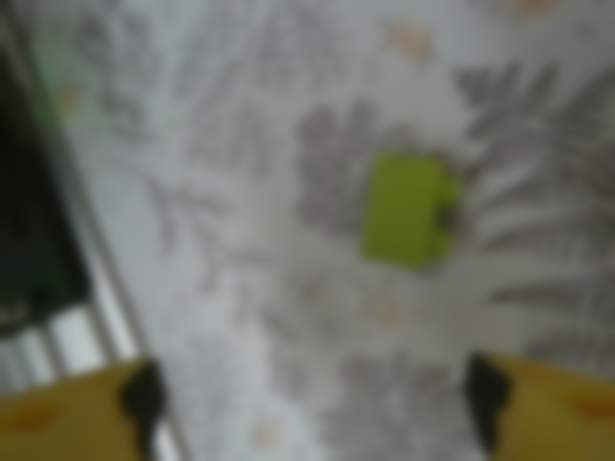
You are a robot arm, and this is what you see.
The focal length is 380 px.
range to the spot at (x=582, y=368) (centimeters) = 12.5
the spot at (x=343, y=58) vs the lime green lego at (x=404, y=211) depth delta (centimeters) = 3.3
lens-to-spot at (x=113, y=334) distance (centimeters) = 16.7
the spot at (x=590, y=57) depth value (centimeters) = 12.2
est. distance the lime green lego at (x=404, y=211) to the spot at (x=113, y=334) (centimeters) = 14.0
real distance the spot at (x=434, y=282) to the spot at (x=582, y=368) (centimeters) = 5.5
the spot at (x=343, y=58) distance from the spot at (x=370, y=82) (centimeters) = 1.4
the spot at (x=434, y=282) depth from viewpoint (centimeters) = 13.5
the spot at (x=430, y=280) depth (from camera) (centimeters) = 13.5
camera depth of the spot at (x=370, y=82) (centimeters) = 13.8
